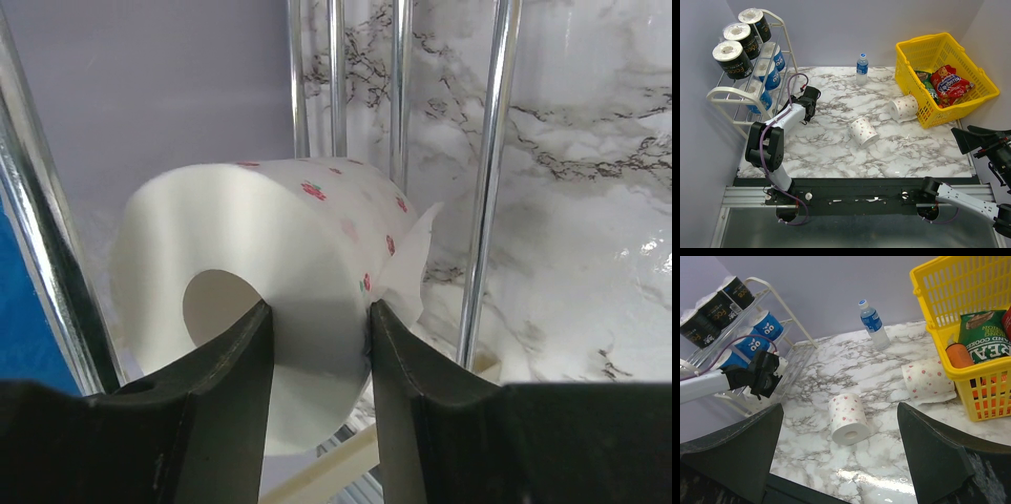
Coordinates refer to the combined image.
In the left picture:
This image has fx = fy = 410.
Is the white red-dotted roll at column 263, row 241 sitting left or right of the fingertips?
left

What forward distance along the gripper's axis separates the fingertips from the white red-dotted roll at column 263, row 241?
0.006 m

